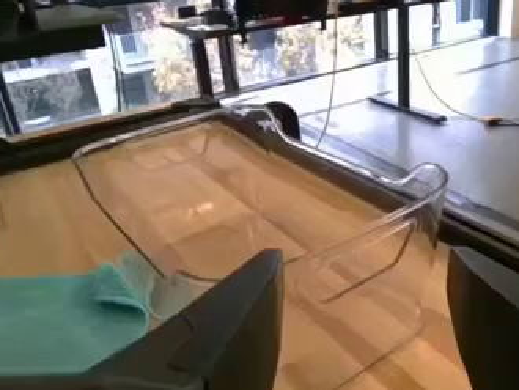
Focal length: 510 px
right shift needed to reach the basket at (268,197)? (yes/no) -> no
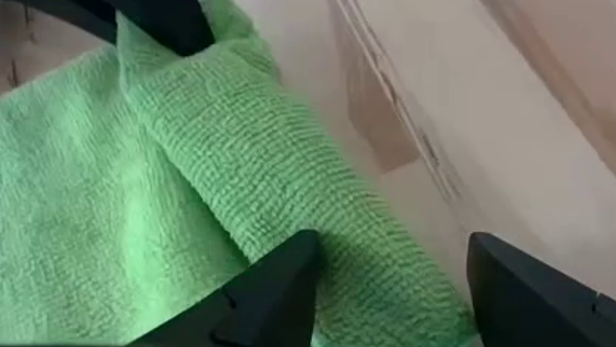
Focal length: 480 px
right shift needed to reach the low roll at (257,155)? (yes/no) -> no
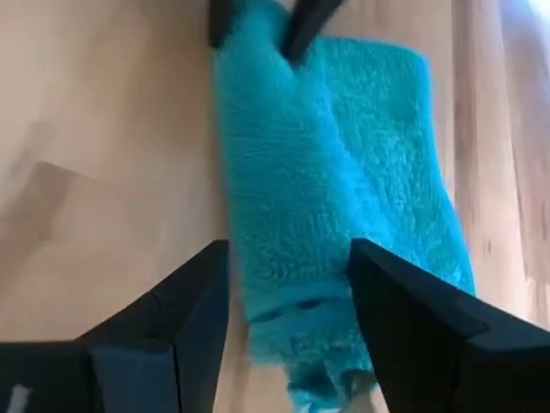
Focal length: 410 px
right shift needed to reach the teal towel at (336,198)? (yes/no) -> yes
